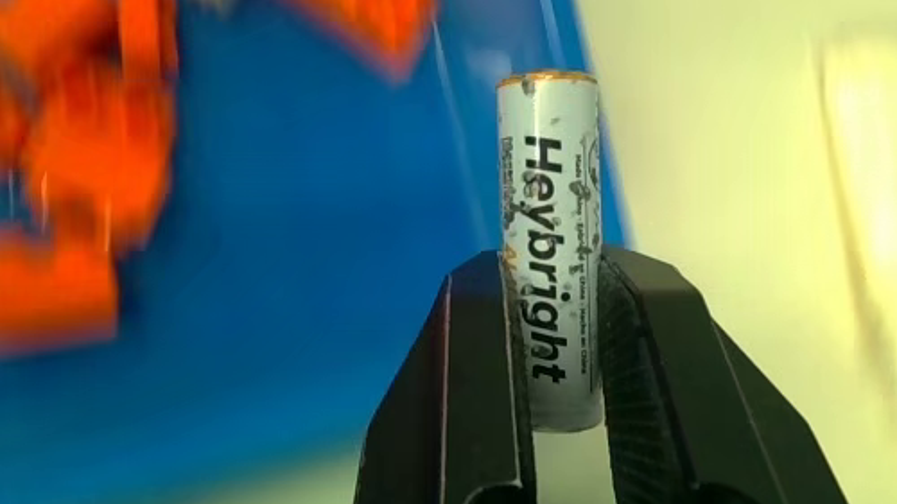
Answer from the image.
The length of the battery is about 4 centimetres.
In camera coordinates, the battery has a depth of 9 centimetres.
